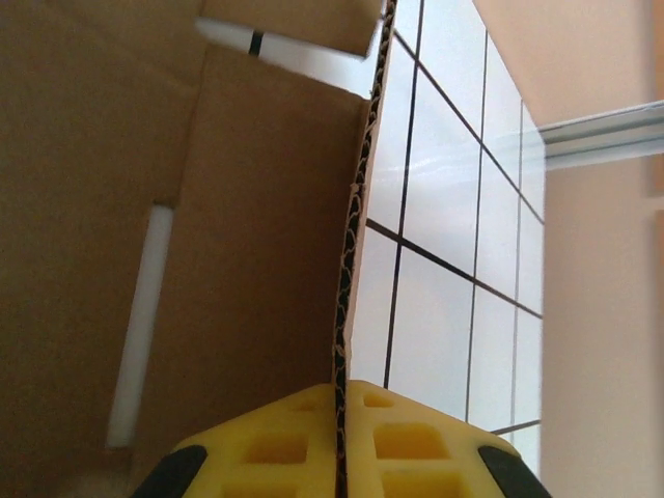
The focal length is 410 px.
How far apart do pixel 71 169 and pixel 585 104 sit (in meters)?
0.512

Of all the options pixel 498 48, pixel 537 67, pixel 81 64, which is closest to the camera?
pixel 81 64

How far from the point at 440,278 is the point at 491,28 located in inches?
8.90

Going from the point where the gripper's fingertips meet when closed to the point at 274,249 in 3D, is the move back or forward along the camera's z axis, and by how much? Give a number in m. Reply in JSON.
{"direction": "forward", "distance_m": 0.038}

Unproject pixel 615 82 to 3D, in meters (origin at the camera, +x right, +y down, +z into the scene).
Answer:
(0.285, -0.172, 0.407)

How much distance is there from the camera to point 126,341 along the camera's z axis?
95mm

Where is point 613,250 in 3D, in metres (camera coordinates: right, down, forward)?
(0.312, -0.003, 0.448)

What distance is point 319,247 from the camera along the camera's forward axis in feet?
0.480

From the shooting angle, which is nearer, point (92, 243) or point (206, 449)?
point (206, 449)

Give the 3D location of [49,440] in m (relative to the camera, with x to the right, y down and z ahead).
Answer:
(-0.057, 0.038, 0.082)

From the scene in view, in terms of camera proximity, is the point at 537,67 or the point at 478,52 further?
the point at 537,67

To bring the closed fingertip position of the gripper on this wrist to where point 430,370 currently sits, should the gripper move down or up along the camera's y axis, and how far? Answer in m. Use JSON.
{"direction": "down", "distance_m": 0.028}

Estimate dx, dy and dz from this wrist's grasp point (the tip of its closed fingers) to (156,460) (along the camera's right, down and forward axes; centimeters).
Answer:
(-4.5, 1.6, 0.6)

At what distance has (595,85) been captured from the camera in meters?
0.415

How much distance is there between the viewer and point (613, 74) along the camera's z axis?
1.301 feet

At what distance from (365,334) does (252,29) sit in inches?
4.71

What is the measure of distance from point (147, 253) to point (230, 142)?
41 millimetres

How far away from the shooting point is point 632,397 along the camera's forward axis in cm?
40.4

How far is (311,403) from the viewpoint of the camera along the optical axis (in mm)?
80

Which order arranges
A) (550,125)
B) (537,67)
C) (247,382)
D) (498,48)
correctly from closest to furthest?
(247,382)
(498,48)
(537,67)
(550,125)

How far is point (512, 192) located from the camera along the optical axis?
34.9 cm

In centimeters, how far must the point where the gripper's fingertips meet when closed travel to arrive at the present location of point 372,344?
8.4

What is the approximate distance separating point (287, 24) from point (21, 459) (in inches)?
5.37

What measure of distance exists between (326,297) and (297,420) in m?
0.078

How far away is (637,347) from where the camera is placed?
16.24 inches

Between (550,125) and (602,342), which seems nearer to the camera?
(602,342)

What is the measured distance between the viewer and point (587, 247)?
0.462 meters
